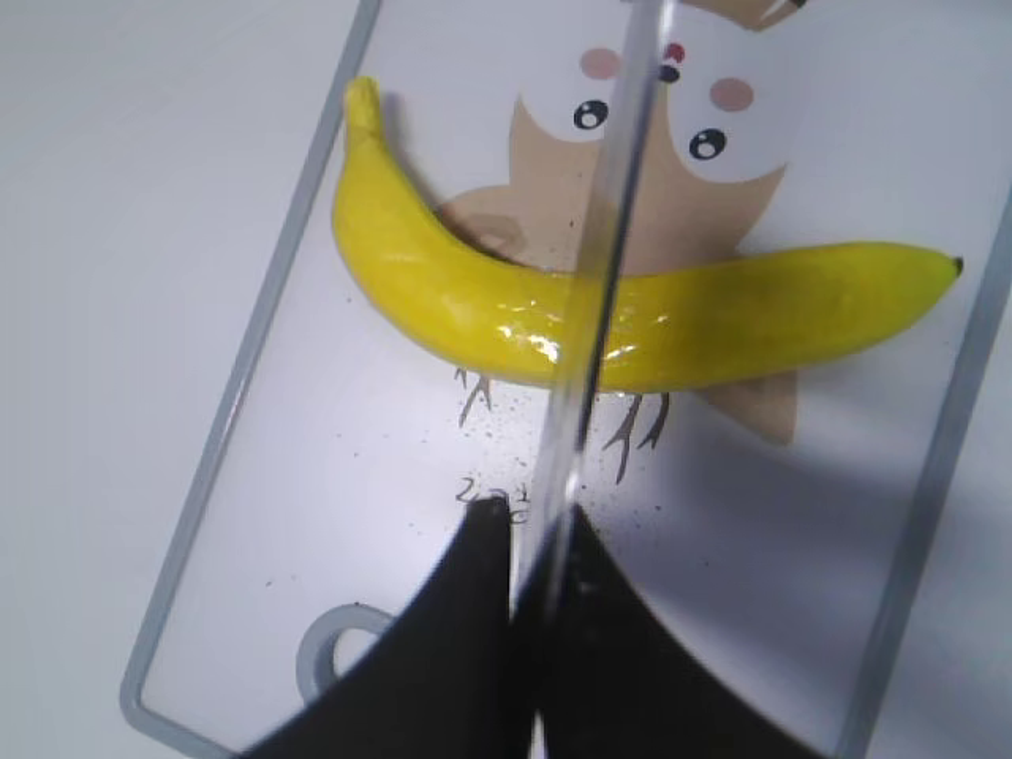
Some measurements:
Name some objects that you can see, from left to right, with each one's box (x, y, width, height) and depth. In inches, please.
1. white cutting board: [141, 0, 871, 751], 10.1 in
2. yellow banana: [332, 77, 629, 315], 7.9 in

